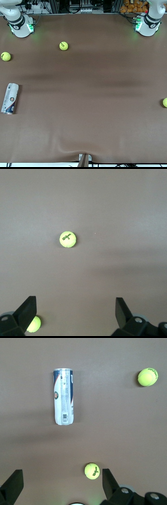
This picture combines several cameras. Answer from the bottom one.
Input: Tell me how much farther the gripper must advance to line up with the tennis can @ column 63, row 396. I need it in millimetres. Digits only.
Output: 347
Input: In the wrist cam, what up/down offset separates the end effector's pointing axis from the tennis can @ column 63, row 396? I need it in millimetres. Digits only. Positive means down.
Output: -114
